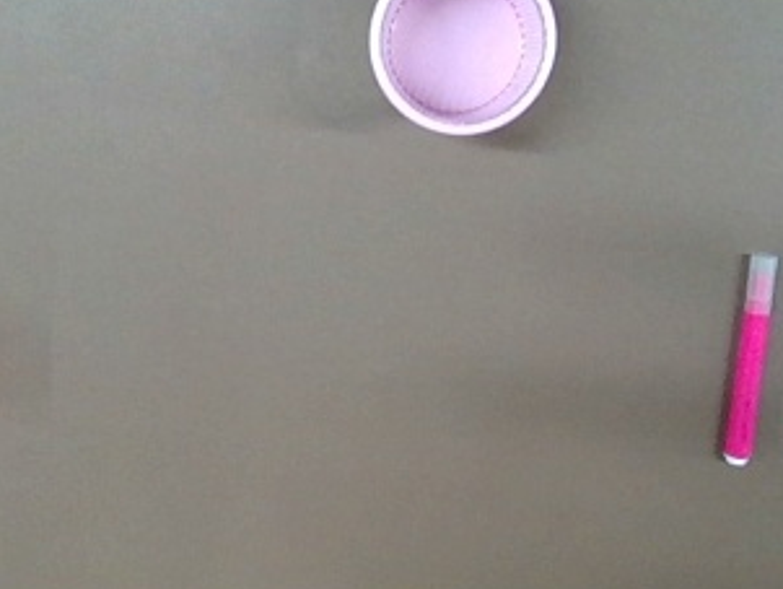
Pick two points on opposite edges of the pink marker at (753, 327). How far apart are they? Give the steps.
Physical span ≈ 13.3 cm
Edges: (737, 465), (762, 252)
Apparent span = √((762 − 737)² + (465 − 252)²) = 214 px
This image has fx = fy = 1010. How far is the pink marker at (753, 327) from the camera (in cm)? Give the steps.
Distance = focal length × physical span ÷ apparent span = 1010 × 13.3 ÷ 214 = 62.8 cm
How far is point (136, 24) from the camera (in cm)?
58.3
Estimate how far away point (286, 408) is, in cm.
63.5
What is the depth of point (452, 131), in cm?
49.5
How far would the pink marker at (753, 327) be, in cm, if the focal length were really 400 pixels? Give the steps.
Distance = focal length × physical span ÷ apparent span = 400 × 13.3 ÷ 214 = 24.9 cm
